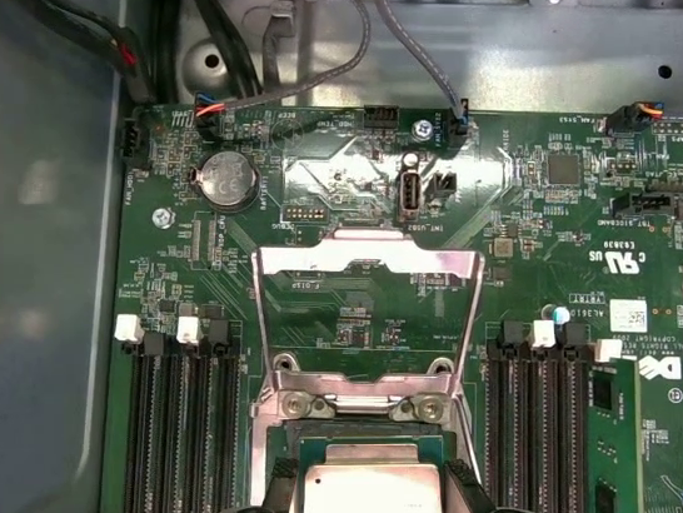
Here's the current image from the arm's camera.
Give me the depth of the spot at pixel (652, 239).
0.177 meters.
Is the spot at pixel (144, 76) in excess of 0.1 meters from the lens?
Yep.
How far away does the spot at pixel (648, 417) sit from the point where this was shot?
0.169 meters.
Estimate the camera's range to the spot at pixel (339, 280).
0.178 meters.
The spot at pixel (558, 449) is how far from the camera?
0.165 meters.
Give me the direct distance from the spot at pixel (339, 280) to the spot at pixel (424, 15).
0.117 meters.
